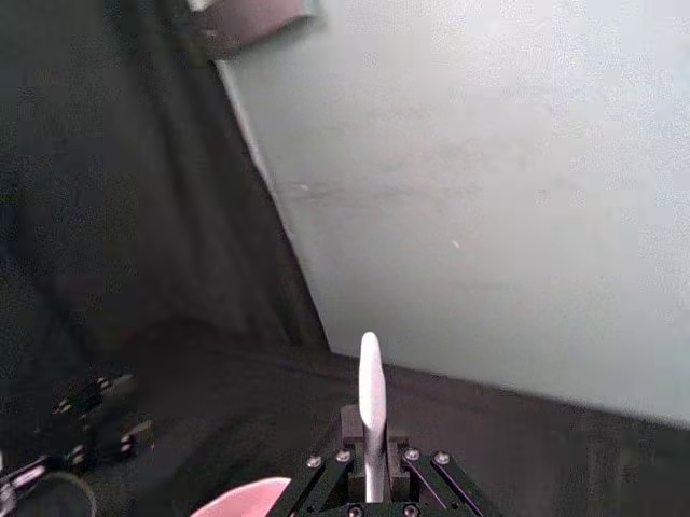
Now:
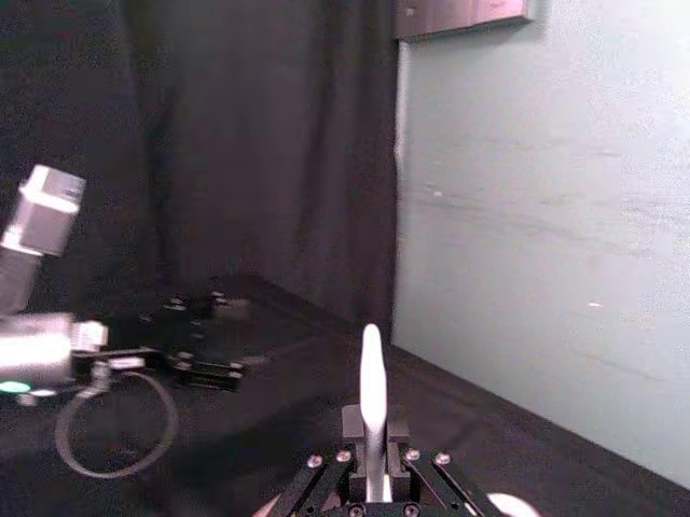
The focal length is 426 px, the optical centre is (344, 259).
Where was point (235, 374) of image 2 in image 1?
[126, 446]
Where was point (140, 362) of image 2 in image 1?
[42, 470]
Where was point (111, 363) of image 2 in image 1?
[16, 482]
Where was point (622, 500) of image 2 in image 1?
[455, 416]
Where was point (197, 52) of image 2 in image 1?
[22, 145]
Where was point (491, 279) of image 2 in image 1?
[373, 246]
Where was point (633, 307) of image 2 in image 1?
[481, 235]
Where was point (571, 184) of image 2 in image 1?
[399, 148]
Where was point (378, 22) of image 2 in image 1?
[188, 51]
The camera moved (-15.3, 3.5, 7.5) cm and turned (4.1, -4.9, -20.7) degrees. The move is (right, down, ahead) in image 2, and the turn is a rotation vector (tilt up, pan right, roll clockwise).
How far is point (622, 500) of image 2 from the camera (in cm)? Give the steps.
In image 1: (455, 416)
Lens distortion: small
Corrected for the turn = (455, 416) rotated by (-4.1, 4.9, 20.7) degrees = (426, 493)
Disparity in x = 426 - 622 = -196 px
Pixels from centre = 426 - 344 = 82 px
Depth = (focal length × move right - pixels from centre × move ahead) / disparity = (426 × (-15.3) - 82 × 7.5) / (-196) = (-6517.8 - 615) / (-196) = -7132.8 / (-196) = 36.4 cm
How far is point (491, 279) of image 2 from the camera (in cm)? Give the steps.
In image 1: (373, 246)
Lens distortion: small
Corrected for the turn = (373, 246) rotated by (-4.1, 4.9, 20.7) degrees = (406, 294)
Disparity in x = 406 - 491 = -85 px
Pixels from centre = 406 - 344 = 62 px
Depth = (focal length × move right - pixels from centre × move ahead) / disparity = (426 × (-15.3) - 62 × 7.5) / (-85) = (-6517.8 - 465) / (-85) = -6982.8 / (-85) = 82.2 cm
